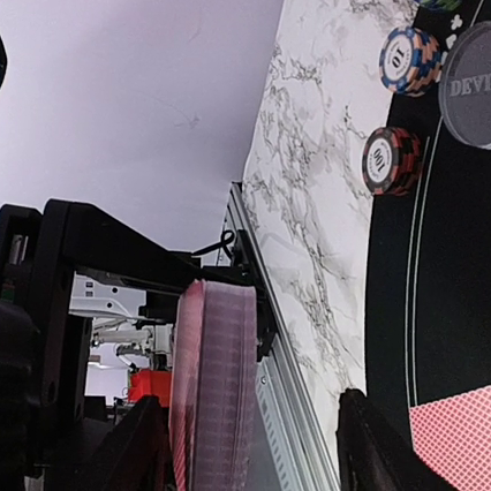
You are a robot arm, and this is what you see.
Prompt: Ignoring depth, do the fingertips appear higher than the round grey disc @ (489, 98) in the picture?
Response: no

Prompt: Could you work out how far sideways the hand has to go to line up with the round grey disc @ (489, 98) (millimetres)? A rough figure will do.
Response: right by 107mm

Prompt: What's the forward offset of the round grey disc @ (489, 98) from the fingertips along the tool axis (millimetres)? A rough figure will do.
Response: ~95mm

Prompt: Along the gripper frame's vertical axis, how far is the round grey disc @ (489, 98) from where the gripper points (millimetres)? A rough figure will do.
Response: up by 67mm

